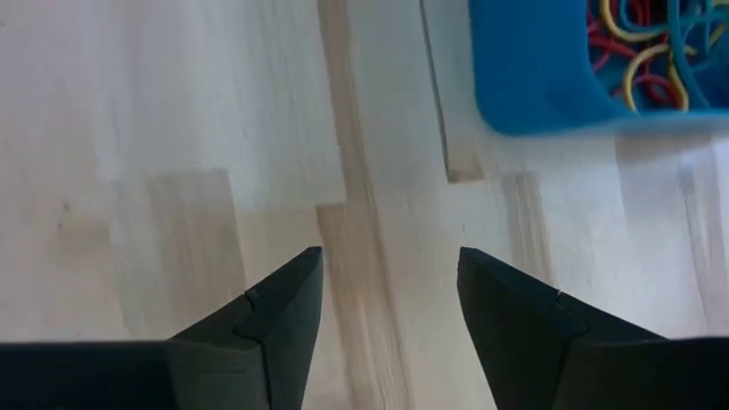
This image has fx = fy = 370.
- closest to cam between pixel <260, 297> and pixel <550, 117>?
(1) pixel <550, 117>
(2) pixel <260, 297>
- 2
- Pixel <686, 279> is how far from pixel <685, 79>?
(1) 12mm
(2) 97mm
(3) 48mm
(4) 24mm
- 2
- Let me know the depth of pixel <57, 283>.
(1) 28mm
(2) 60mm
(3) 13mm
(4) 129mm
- 4
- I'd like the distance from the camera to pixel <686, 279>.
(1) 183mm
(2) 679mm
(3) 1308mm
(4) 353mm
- 1
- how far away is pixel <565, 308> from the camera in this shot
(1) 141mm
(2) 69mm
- 2
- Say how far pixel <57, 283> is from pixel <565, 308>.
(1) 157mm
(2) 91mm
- 1
